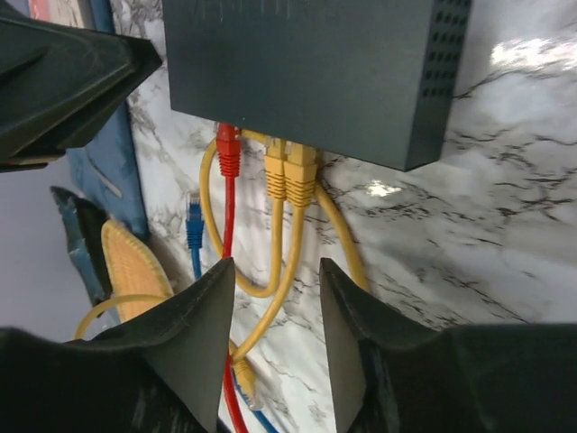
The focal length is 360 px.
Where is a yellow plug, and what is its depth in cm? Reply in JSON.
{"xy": [299, 164], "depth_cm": 15.8}
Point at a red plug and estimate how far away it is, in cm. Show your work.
Position in the image: (229, 143)
Edge pixels: (217, 150), (240, 150)
Apparent size = 240 - 217 = 23 px
True size ~ 1.3 cm
Depth = focal length * true size / apparent size = 360 * 1.3 / 23 = 20.3 cm
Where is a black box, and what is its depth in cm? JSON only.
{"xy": [347, 77], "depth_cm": 11.6}
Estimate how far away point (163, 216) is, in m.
0.340
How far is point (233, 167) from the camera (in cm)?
20.2
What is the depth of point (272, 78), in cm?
14.3
